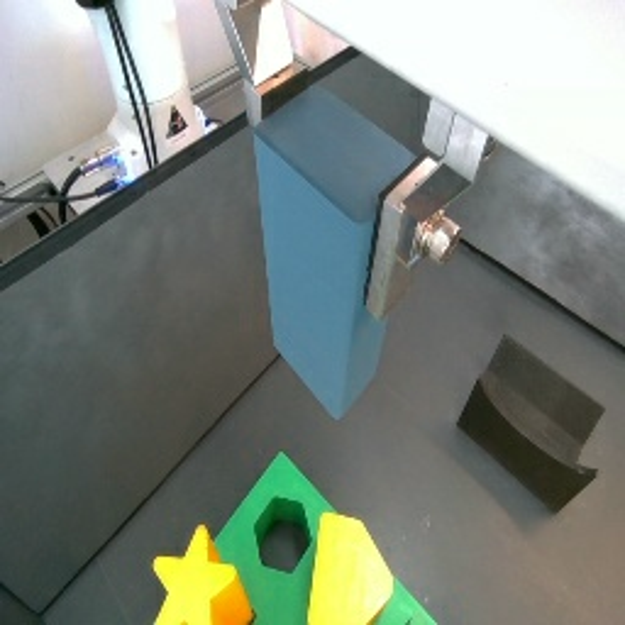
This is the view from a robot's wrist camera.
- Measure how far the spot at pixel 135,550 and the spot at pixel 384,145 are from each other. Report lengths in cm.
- 39.8 centimetres
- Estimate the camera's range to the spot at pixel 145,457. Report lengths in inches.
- 16.2 inches
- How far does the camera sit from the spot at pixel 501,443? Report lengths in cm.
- 41.9 centimetres
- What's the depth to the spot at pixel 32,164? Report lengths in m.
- 0.745 metres
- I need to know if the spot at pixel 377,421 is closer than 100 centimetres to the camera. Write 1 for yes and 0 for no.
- 1
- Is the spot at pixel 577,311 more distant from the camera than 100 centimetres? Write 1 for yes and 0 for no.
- 0
